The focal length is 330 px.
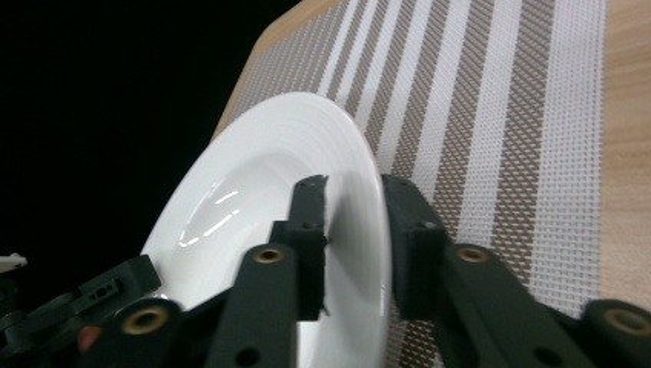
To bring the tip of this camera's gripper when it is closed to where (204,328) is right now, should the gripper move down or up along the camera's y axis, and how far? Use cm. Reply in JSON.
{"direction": "down", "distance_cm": 2.0}

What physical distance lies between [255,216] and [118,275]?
92 millimetres

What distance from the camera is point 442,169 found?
0.412ft

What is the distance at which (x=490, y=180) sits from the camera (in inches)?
4.33

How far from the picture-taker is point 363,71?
195 millimetres

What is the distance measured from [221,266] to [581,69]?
192 millimetres

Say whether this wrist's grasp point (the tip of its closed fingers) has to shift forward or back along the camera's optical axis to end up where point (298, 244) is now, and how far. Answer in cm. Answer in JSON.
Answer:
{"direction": "back", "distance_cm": 4.1}

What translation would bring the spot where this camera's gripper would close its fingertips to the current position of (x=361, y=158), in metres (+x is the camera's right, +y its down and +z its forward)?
(0.001, -0.013, -0.023)

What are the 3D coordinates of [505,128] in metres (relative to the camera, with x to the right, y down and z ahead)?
(0.062, -0.019, 0.114)

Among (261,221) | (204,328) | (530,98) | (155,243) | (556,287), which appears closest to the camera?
(204,328)

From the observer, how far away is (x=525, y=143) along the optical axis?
0.350 feet

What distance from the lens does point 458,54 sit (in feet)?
0.48

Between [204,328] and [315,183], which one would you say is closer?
[204,328]

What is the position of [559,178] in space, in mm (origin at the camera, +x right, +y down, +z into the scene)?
(67, -1, 95)

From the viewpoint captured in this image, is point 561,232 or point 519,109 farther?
point 519,109

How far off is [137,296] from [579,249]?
0.708 feet

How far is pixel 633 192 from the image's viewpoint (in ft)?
0.27

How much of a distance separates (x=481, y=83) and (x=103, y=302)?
0.23m

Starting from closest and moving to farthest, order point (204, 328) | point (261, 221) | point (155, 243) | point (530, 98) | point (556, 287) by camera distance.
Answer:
point (204, 328) → point (556, 287) → point (530, 98) → point (261, 221) → point (155, 243)

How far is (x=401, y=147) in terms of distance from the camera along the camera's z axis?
0.15 m

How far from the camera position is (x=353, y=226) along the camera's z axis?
8.5cm

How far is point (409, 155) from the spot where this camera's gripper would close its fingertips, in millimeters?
43

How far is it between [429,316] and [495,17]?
12.9cm

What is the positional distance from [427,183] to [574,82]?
2.20 inches

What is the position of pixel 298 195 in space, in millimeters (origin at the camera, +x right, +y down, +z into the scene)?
(-7, 3, 88)

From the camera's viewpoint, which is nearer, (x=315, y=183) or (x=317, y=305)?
(x=317, y=305)

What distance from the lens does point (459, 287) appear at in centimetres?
6.0
